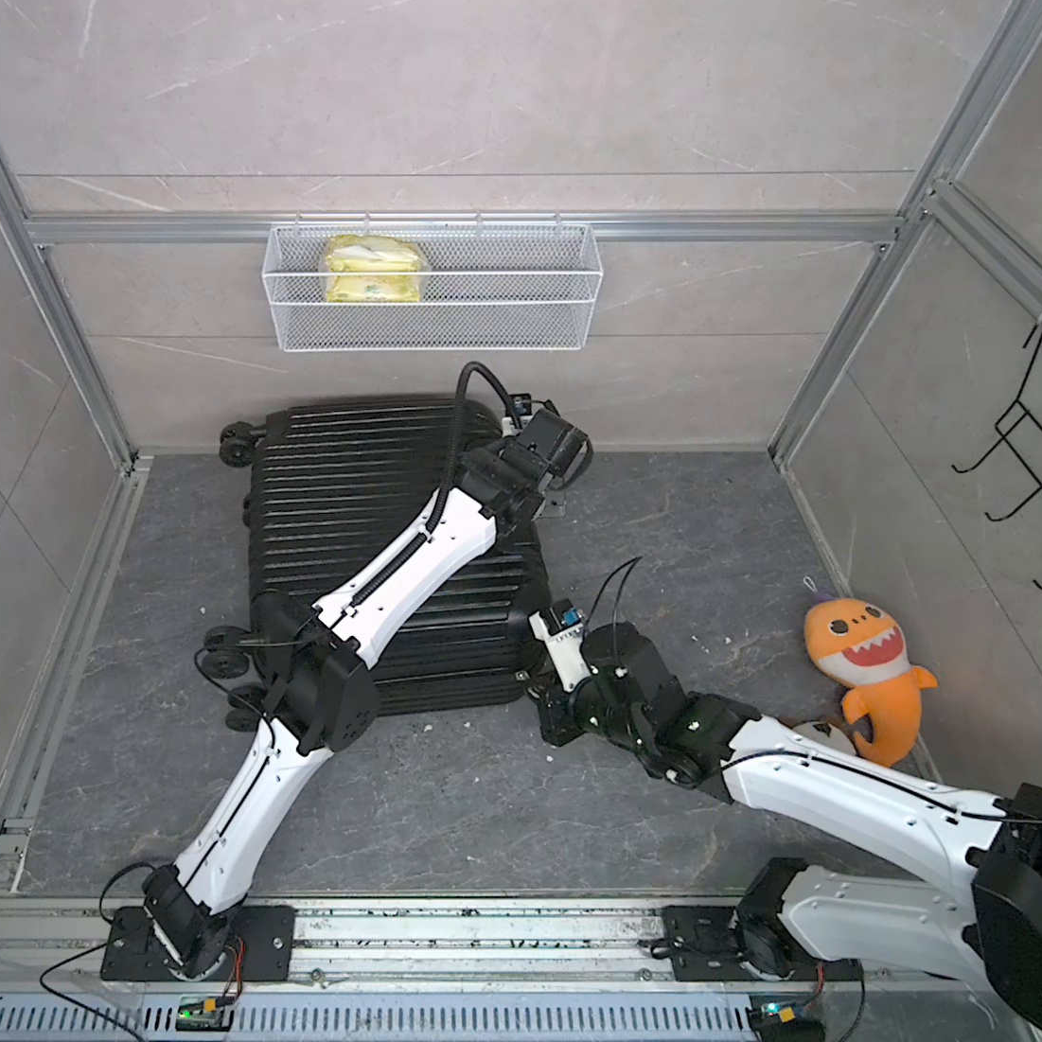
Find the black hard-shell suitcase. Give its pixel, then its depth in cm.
(473, 643), 78.4 cm
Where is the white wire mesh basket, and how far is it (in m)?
(480, 285), 0.914 m
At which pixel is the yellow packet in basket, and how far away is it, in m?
(359, 270), 0.890 m
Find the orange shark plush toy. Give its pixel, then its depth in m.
(857, 645), 0.901 m
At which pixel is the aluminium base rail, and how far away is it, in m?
(417, 968), 0.744 m
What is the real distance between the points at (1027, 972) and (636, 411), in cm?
90.9
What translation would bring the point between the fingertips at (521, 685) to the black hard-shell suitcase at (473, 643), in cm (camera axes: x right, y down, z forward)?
-6.2, -6.3, -5.6
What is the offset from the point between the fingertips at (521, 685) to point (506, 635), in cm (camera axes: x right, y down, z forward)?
-2.4, -7.1, -5.4
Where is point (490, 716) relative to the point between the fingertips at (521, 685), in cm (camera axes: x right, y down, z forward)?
-2.8, 6.3, 8.3
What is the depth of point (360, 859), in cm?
81.5
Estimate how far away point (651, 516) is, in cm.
114.3
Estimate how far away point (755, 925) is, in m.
0.66
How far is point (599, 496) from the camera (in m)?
1.17
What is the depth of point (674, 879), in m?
0.80
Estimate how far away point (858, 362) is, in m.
1.08
